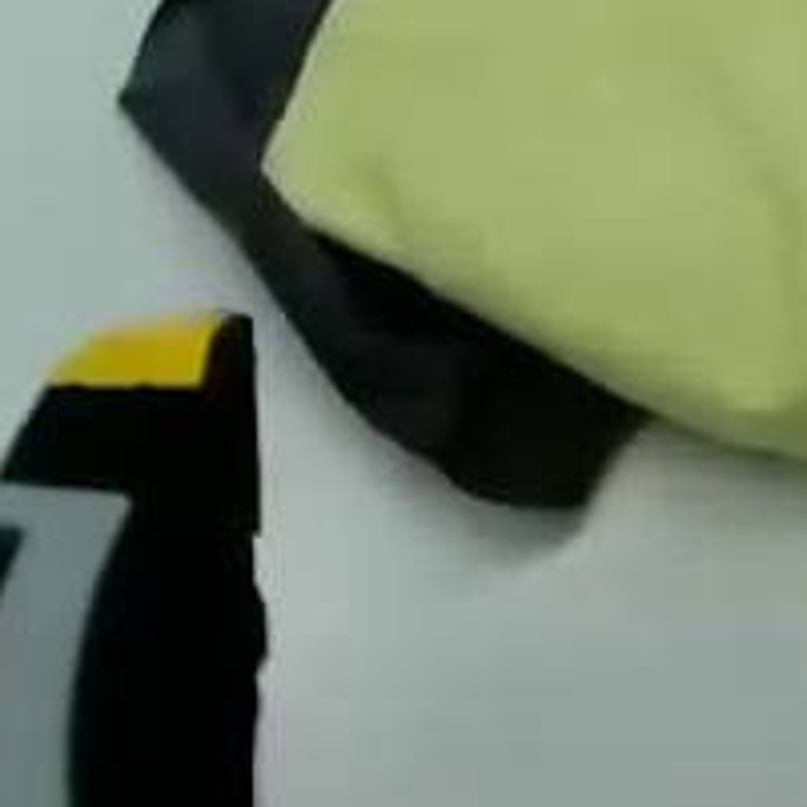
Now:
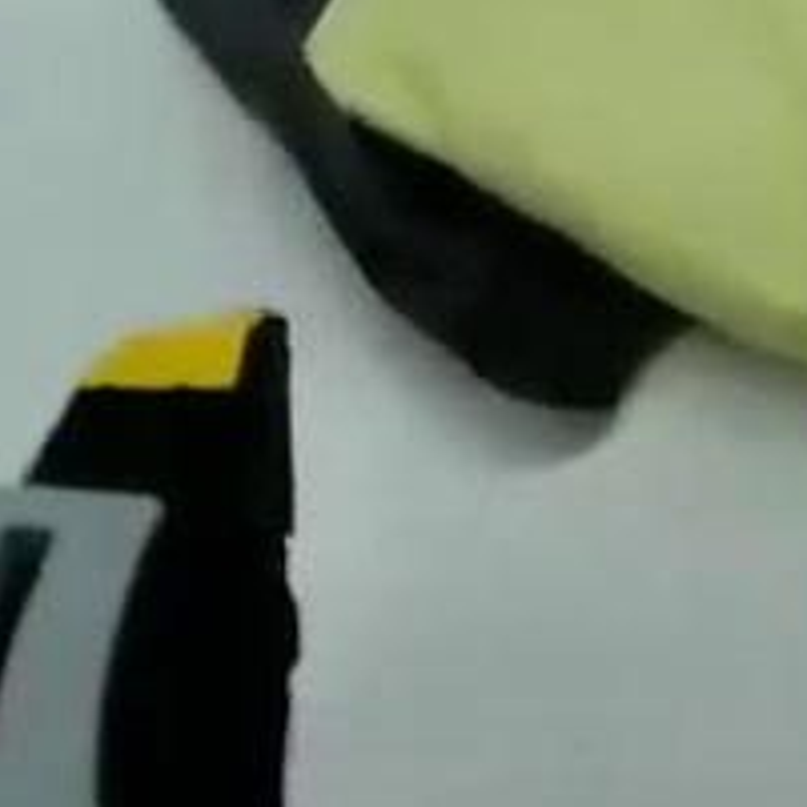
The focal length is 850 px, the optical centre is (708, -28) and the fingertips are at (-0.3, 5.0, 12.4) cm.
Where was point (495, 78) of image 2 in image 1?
[452, 175]
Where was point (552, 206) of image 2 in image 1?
[513, 312]
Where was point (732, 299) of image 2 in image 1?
[695, 399]
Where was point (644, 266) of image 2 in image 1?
[607, 368]
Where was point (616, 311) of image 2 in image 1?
[582, 410]
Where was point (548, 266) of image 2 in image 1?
[514, 376]
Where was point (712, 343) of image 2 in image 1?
[678, 436]
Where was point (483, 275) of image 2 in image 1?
[454, 388]
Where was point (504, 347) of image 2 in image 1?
[474, 454]
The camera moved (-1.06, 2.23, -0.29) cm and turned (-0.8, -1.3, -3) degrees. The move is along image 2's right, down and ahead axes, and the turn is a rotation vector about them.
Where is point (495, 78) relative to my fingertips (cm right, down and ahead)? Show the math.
Match in image 1: (452, 175)
Lens distortion: too large to triangulate
Estimated depth ~ 24.0 cm
Right of the camera ~ -6.2 cm
Down from the camera ~ 3.1 cm
From the fingertips = (right, down, depth) - fingertips = (-6.2, 3.1, 24.0) - (-0.3, 5.0, 12.4) = (-5.9, -1.9, 11.6) cm
If I closed now, would that point be between the fingertips? no
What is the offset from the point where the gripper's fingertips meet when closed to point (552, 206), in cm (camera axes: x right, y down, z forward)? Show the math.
Match in image 1: (513, 312)
Lens distortion: too large to triangulate
Estimated depth ~ 20.0 cm
Right of the camera ~ -3.8 cm
Down from the camera ~ 5.7 cm
From the fingertips = (right, down, depth) - fingertips = (-3.8, 5.7, 20.0) - (-0.3, 5.0, 12.4) = (-3.5, 0.7, 7.6) cm
If I closed now, would that point be between the fingertips? no
